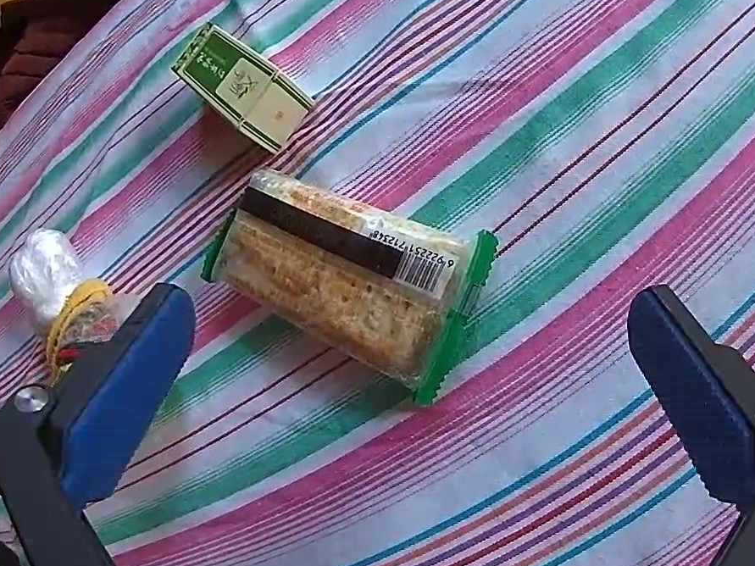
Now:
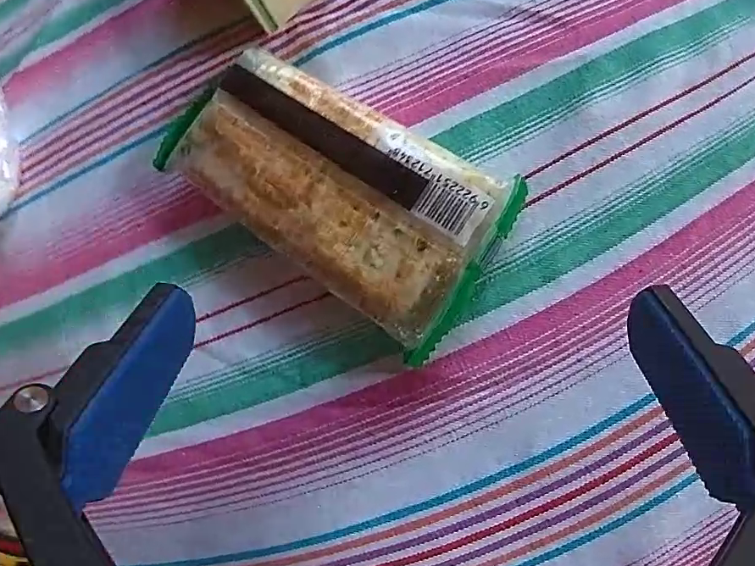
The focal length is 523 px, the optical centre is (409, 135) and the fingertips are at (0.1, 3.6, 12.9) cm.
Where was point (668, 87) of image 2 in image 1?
[615, 115]
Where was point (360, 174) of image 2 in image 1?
[350, 257]
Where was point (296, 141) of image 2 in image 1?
[300, 240]
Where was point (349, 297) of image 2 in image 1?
[360, 357]
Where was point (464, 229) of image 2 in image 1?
[437, 285]
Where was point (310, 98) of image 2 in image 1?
[307, 203]
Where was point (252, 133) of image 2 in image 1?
[268, 240]
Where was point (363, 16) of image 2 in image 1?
[345, 122]
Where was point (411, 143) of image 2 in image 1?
[387, 224]
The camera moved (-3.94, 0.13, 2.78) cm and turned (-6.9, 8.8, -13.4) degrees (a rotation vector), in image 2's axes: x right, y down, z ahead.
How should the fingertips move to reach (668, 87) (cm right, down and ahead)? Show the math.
Same point in image 1: (615, 115)
Lens distortion: too large to triangulate
Estimated depth ≈ 16.3 cm
Right of the camera ≈ 8.9 cm
Down from the camera ≈ -1.6 cm
Offset = (right, down, depth) - fingertips = (8.9, -1.6, 16.3) - (0.1, 3.6, 12.9) = (8.8, -5.2, 3.4) cm
Would the fingertips close on that exact spot? no
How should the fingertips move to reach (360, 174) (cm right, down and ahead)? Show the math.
Same point in image 1: (350, 257)
Lens distortion: small
With the camera's turn undone = (350, 257) rotated by (6.9, -8.8, 13.4) degrees = (249, 169)
Disparity in x = 249 - 360 = -111 px
Pixels from centre = 249 - 409 = -160 px
Depth = (focal length * move right - pixels from centre * move ahead) / disparity = (523 * (-3.94) - (-160) * 2.78) / (-111) = (-2060.62 - (-444.8)) / (-111) = -1615.82 / (-111) = 14.6 cm
Right of the camera = (x - centre x) * depth / focal length = (360 - 409) * 14.6 / 523 = -1.4 cm
Down from the camera = (y - centre y) * depth / focal length = (174 - 135) * 14.6 / 523 = 1.1 cm
Offset = (right, down, depth) - fingertips = (-1.4, 1.1, 14.6) - (0.1, 3.6, 12.9) = (-1.5, -2.5, 1.7) cm
Would the fingertips close on that exact spot? no
